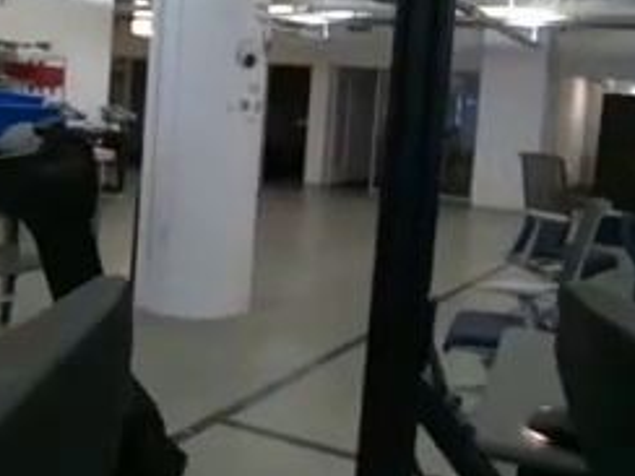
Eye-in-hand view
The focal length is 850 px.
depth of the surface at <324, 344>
around 14.5 ft
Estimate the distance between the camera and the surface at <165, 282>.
around 15.3 ft
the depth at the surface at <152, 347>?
around 13.7 ft
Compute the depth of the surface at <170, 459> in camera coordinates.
around 2.6 ft
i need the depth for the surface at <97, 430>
around 0.3 ft
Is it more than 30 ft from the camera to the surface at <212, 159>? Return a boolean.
false
